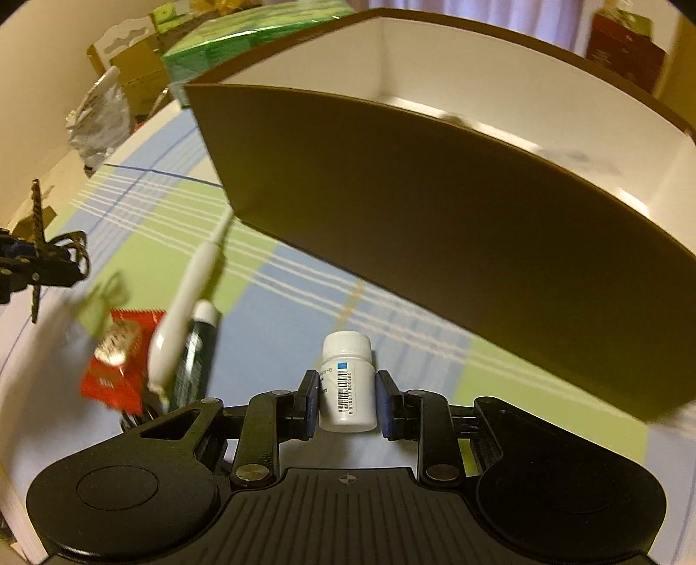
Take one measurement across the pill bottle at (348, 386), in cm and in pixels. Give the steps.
Real span ≈ 4.4 cm
Endpoints: (348, 330), (348, 433)
Span in pixels = 433 − 330 = 103 px
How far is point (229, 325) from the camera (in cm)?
19.3
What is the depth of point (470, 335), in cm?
17.9
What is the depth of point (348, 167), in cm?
13.1
